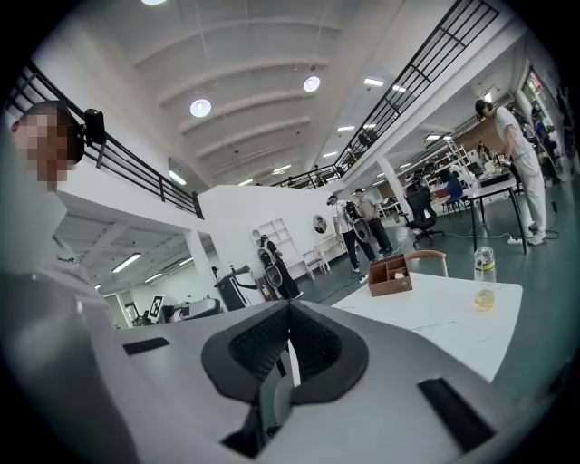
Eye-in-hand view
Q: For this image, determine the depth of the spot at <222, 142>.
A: 16 ft.
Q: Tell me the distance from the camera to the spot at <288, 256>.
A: 12 ft.
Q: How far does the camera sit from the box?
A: 2 ft.
